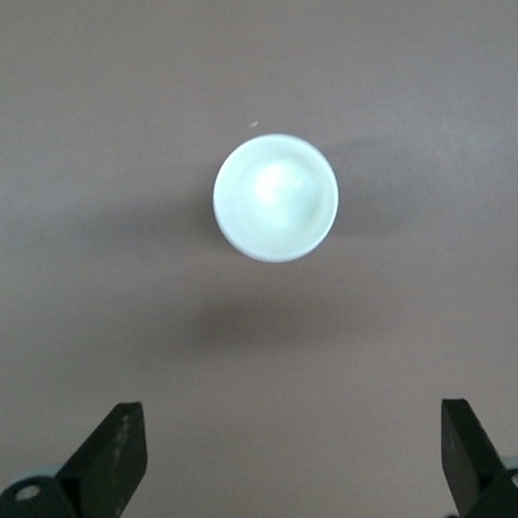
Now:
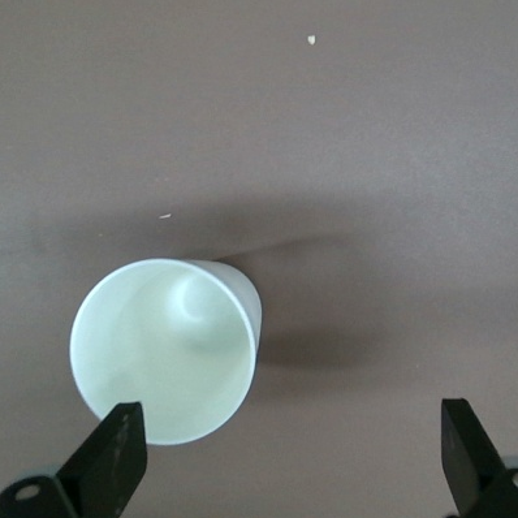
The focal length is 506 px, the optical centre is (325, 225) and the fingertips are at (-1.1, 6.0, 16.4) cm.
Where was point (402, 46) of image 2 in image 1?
out of view
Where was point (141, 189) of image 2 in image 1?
[234, 104]
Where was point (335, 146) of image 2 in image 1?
[378, 72]
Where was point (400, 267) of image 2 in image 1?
[425, 162]
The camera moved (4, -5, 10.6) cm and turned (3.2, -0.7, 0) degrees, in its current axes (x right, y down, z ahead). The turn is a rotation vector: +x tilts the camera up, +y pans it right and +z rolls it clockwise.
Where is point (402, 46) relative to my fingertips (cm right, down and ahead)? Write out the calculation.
Match in image 1: out of view, so can't triangulate
Estimated depth ≈ 27.6 cm
Right of the camera = (x - centre x) · depth / focal length = (402 - 325) · 27.6 / 506 = 4.2 cm
Down from the camera = (y - centre y) · depth / focal length = (46 - 225) · 27.6 / 506 = -9.8 cm
From the fingertips = (right, down, depth) - fingertips = (4.2, -9.8, 27.6) - (-1.1, 6.0, 16.4) = (5.3, -15.8, 11.2) cm
Between the fingers? no
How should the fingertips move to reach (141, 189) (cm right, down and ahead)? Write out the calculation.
Match in image 1: (234, 104)
Lens distortion: small
With the camera's turn undone = (234, 104) rotated by (-3.2, 0.7, 0) degrees = (241, 134)
Shift in x = 241 - 141 = 100 px
Pixels from centre = 241 - 325 = -84 px
Depth = (focal length · move right - pixels from centre · move ahead) / shift = (506 · 4 - (-84) · 10.6) / 100 = (2024 - (-890.4)) / 100 = 2914.4 / 100 = 29.1 cm
Right of the camera = (x - centre x) · depth / focal length = (141 - 325) · 29.1 / 506 = -10.6 cm
Down from the camera = (y - centre y) · depth / focal length = (189 - 225) · 29.1 / 506 = -2.1 cm
From the fingertips = (right, down, depth) - fingertips = (-10.6, -2.1, 29.1) - (-1.1, 6.0, 16.4) = (-9.5, -8.1, 12.7) cm
Between the fingers? no
